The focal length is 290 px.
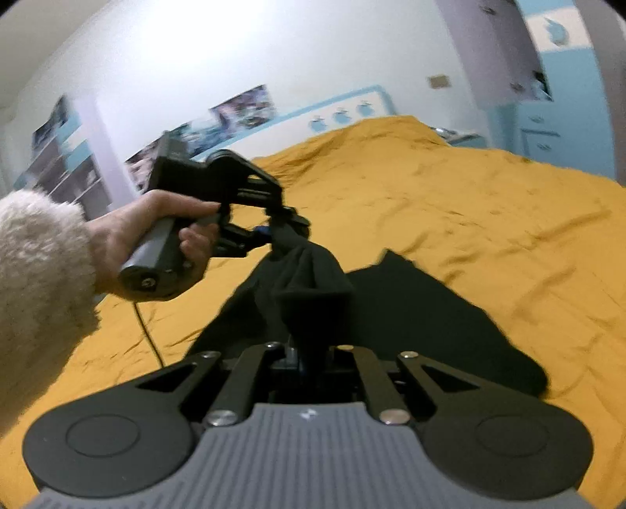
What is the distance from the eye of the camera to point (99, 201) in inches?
79.84

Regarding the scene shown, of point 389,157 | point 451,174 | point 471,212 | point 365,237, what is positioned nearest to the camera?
point 471,212

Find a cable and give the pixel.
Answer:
[147, 333]

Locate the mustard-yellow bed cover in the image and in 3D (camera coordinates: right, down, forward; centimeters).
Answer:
[489, 219], at (29.9, -7.3, 42.0)

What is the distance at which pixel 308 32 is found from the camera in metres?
1.712

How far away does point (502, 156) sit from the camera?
2.309 ft

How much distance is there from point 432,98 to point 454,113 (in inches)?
8.60

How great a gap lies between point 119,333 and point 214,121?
1948 mm

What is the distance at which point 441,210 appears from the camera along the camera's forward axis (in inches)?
21.79

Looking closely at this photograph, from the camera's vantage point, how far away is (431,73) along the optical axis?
1.820 metres

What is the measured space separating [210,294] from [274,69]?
1975 millimetres

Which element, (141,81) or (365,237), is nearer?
(365,237)

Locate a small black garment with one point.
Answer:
(411, 313)

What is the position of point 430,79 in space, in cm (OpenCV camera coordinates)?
(95.2, -146.7, 184.3)

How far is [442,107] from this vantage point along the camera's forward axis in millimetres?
1929

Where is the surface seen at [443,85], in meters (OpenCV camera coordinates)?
(1.063, -1.435, 1.851)

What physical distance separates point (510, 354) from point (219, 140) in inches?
92.58

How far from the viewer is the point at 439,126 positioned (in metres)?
1.986

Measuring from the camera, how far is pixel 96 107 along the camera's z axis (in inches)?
71.87

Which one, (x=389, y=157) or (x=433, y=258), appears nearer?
(x=433, y=258)
